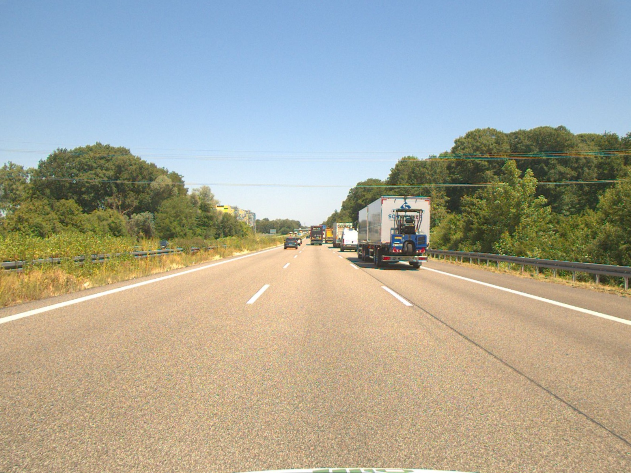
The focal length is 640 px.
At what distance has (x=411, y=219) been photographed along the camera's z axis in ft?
101

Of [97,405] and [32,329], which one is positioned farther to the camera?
[32,329]

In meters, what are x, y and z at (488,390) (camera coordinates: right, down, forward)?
(1.78, 1.51, 6.54)

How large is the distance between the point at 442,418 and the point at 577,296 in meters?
13.5

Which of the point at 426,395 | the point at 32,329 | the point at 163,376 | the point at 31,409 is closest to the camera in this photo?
the point at 31,409

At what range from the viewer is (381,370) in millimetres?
7376

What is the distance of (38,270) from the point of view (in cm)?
1772

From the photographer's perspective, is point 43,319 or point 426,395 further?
point 43,319

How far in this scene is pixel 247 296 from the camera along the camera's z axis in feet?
54.2

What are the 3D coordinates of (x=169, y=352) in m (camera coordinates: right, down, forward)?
(-1.92, 1.46, 8.45)

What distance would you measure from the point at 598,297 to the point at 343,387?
13.1 meters

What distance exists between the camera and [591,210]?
3255cm

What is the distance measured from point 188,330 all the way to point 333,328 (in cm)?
238

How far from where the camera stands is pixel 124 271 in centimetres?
2359

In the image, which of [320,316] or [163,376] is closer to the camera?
[163,376]

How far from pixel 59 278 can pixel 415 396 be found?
14811 millimetres

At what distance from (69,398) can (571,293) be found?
51.4 ft

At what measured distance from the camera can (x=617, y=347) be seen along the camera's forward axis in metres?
8.99

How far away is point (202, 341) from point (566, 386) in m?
5.12

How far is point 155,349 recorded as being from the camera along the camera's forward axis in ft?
28.6

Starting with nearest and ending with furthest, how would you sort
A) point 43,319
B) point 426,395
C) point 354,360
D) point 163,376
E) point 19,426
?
1. point 19,426
2. point 426,395
3. point 163,376
4. point 354,360
5. point 43,319

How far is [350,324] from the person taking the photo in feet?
36.7

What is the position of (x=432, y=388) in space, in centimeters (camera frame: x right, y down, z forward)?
(121, 151, 661)
